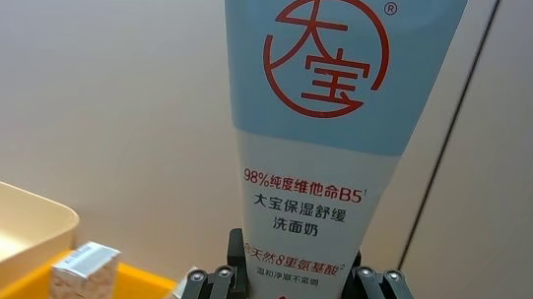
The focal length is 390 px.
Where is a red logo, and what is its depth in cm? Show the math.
Location: (333, 97)
Endpoints: (263, 55), (388, 55)
Apparent size = 388 − 263 = 125 px
Physical size ≈ 3.1 cm
Distance = focal length × physical size / apparent size = 390 × 3.1 / 125 = 9.7 cm
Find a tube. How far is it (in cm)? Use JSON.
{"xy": [342, 18], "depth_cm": 9.1}
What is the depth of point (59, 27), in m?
0.474
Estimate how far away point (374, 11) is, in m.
0.089
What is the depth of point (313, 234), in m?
0.134
